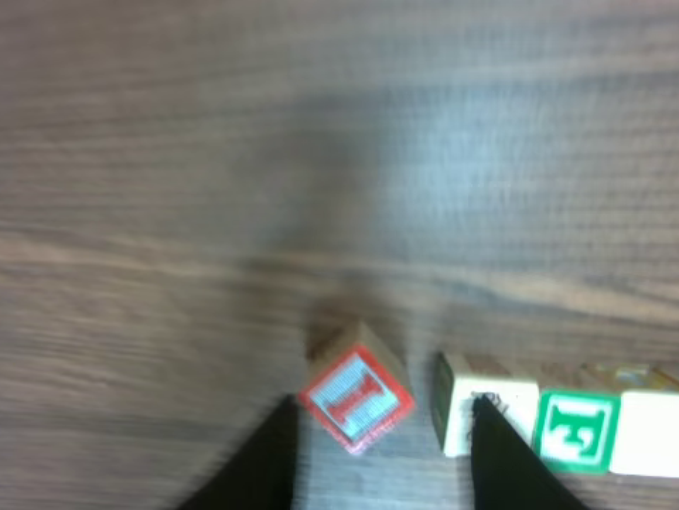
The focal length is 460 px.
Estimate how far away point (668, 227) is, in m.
0.18
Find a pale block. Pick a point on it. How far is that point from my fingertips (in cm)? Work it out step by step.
Where the fingertips would meet: pixel (374, 418), depth ≈ 9.5 cm
Pale block: pixel (658, 412), depth ≈ 16.1 cm
Ahead = object depth - fingertip depth = 16.1 - 9.5 = 6.6 cm
Right of the fingertips ≈ 9.9 cm
Down from the fingertips ≈ 2.2 cm
Distance = √(ahead² + right² + down²) = √(6.6² + 9.9² + 2.2²) = 12.1 cm
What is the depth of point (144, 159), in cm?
17.3
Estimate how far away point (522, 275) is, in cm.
18.4
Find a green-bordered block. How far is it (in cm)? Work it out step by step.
Pixel: (577, 412)
Edge pixels: (571, 471), (581, 392)
Apparent span = √((581 - 571)² + (471 - 392)²) = 80 px
Physical span ≈ 2.9 cm
Distance from the camera = focal length × physical span / apparent span = 460 × 2.9 / 80 = 16.7 cm
